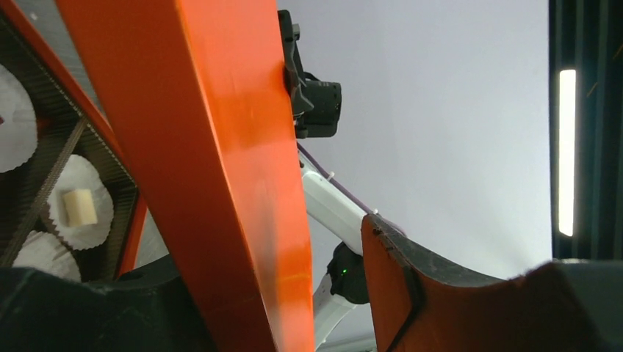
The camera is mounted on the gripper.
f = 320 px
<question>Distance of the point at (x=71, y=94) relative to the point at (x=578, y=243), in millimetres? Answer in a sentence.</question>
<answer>The real-world distance between the point at (x=578, y=243) and the point at (x=71, y=94) is approximately 3012mm.</answer>
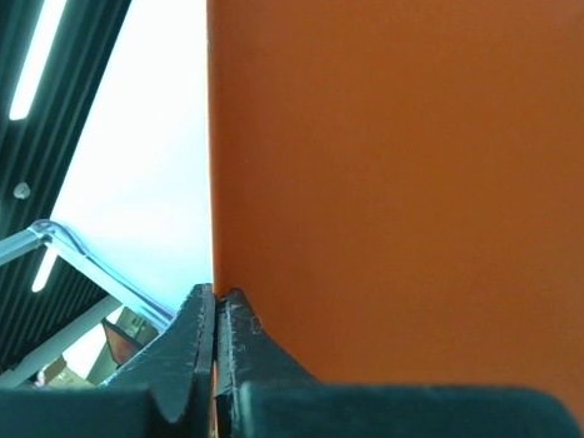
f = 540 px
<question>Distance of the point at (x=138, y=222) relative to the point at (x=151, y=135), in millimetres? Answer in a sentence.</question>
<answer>The real-world distance between the point at (x=151, y=135) and the point at (x=138, y=222) is approximately 164mm.</answer>
